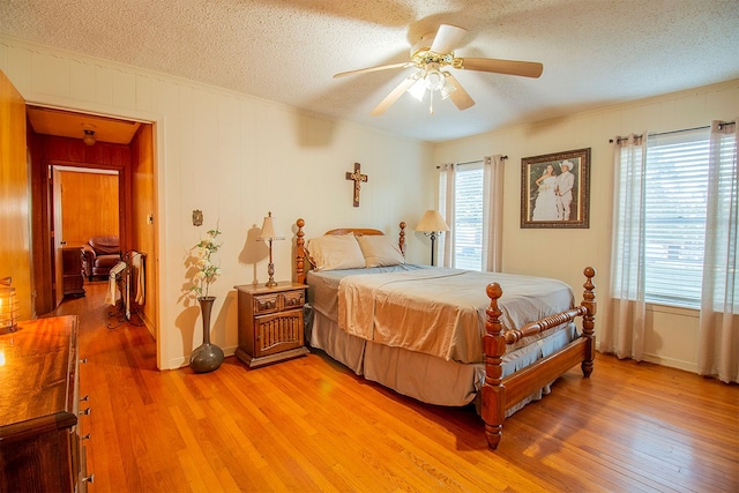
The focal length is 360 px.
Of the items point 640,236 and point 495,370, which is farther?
point 640,236

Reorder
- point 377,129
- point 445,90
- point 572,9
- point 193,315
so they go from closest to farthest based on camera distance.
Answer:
point 572,9 → point 445,90 → point 193,315 → point 377,129

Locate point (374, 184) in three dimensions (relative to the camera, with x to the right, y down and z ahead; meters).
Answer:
(0.07, -0.81, 4.63)

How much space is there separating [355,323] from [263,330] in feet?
2.87

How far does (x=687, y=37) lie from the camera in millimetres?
2316

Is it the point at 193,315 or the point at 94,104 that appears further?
the point at 193,315

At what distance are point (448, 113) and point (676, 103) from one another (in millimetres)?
2056

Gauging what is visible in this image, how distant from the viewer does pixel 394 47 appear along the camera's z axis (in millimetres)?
2480

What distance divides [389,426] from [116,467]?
59.9 inches

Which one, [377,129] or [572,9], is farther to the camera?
[377,129]

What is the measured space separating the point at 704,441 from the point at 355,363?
92.8 inches

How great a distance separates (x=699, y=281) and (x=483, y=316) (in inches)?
97.0

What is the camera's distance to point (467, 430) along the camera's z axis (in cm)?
226

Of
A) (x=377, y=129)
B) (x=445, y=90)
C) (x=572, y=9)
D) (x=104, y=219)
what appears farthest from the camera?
(x=104, y=219)

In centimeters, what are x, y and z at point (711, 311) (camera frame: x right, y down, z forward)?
(295, 56, 306)

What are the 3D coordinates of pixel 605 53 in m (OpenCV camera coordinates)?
(1.69, -1.38, 2.55)

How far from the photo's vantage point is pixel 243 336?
3.38 metres

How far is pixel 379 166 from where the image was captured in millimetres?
4668

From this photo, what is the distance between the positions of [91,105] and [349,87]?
202 centimetres

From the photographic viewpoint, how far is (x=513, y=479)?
71.0 inches

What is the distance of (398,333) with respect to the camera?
8.57 ft

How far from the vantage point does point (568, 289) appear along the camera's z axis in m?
3.03

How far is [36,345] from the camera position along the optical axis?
4.44ft
